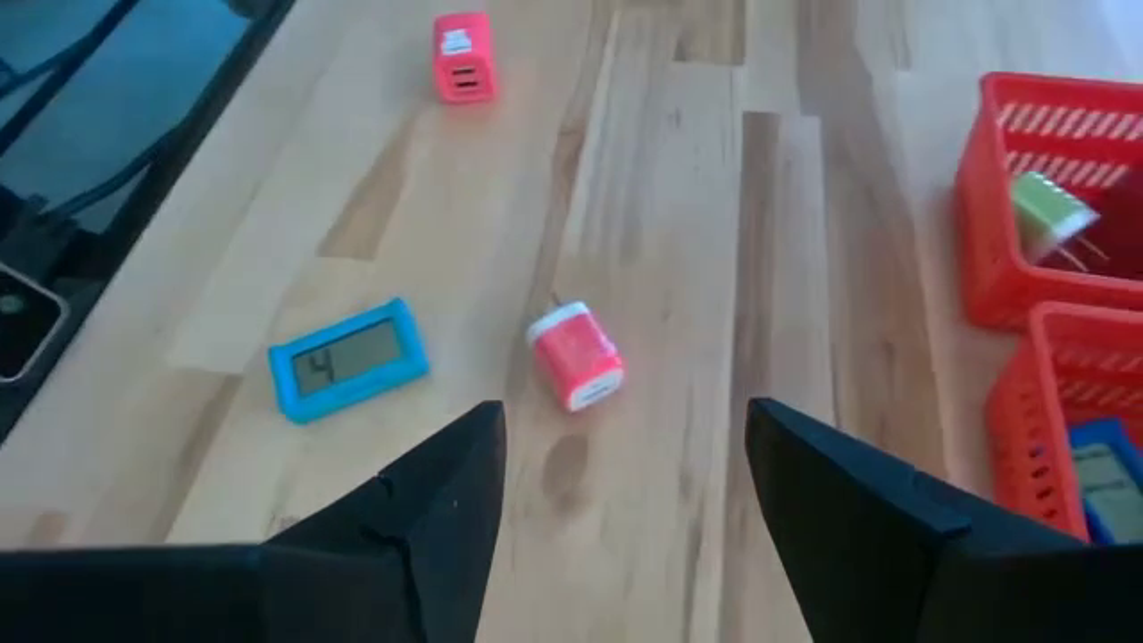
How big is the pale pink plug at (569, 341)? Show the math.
True size: about 4.3 cm
Endpoints: (552, 309), (600, 398)
Apparent size = sqrt((600 - 552)^2 + (398 - 309)^2) = 101 px
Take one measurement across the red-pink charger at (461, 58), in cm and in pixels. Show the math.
True size: about 3.2 cm
Endpoints: (434, 61), (491, 56)
Apparent size = sqrt((491 - 434)^2 + (61 - 56)^2) = 57 px
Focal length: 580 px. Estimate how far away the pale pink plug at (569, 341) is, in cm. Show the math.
Depth = focal length * true size / apparent size = 580 * 4.3 / 101 = 24.7 cm
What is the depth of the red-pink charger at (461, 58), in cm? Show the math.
Depth = focal length * true size / apparent size = 580 * 3.2 / 57 = 32.6 cm
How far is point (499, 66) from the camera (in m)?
0.366
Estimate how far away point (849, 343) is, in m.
0.262
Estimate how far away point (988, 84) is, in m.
0.256
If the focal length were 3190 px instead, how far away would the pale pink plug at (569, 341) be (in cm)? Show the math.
Depth = focal length * true size / apparent size = 3190 * 4.3 / 101 = 135.8 cm
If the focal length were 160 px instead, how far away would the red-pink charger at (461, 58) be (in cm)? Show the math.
Depth = focal length * true size / apparent size = 160 * 3.2 / 57 = 9.0 cm
